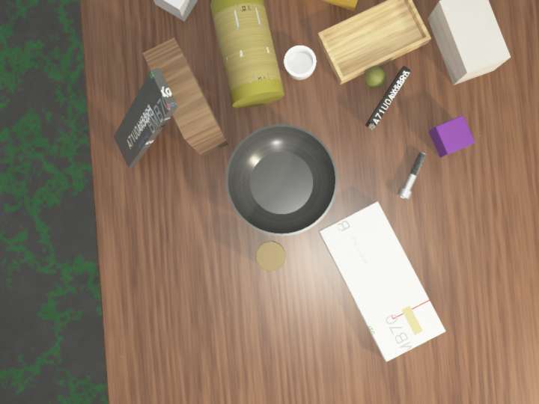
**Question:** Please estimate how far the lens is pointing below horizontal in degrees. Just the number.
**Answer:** 87

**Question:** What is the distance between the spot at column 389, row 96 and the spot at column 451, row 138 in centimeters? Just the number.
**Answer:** 8.5

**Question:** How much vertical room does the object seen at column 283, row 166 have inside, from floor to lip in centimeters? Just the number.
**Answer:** 3.7

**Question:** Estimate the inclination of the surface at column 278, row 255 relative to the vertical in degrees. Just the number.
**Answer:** 90

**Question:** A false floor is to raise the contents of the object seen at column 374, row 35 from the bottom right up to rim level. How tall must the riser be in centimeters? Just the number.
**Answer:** 1.3

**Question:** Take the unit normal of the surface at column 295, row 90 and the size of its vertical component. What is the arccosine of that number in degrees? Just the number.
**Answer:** 0

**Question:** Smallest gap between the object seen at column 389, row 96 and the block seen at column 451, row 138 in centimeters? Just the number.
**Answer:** 5.7

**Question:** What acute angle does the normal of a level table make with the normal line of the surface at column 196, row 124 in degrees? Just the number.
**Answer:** 0

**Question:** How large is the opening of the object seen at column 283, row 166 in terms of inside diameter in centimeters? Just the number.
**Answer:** 12.3

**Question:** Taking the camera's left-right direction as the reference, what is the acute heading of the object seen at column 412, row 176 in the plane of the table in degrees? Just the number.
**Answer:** 65

